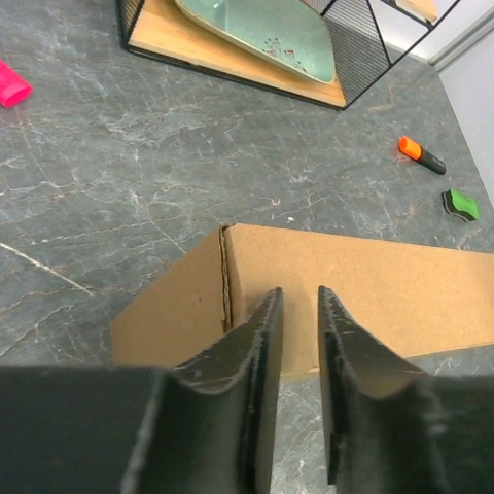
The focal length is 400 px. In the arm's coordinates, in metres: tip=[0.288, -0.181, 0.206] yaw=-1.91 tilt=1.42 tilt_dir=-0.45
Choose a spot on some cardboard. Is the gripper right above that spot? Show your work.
Cardboard: at (426, 301)
Where the gripper would land: (287, 304)
Error right in the picture ≈ 0.089 m
Error up in the picture ≈ 0.022 m
Picture right, in the arm's axes = (cos(yaw), sin(yaw)) = (cos(-1.91), sin(-1.91)) = (-0.333, -0.943)
Picture up, in the arm's axes = (-sin(yaw), cos(yaw)) = (0.943, -0.333)
Move = error right × picture right + error up × picture up = 0.089 × (-0.333, -0.943) + 0.022 × (0.943, -0.333) = (-0.009, -0.091) m
New position = tip + move = (0.288, -0.181) + (-0.009, -0.091) = (0.279, -0.272) m
Length of the move = √((-0.009)² + (-0.091)²) = 0.091 m
Lined up (within 0.02 m)? 0.091 ≥ 0.02, so no
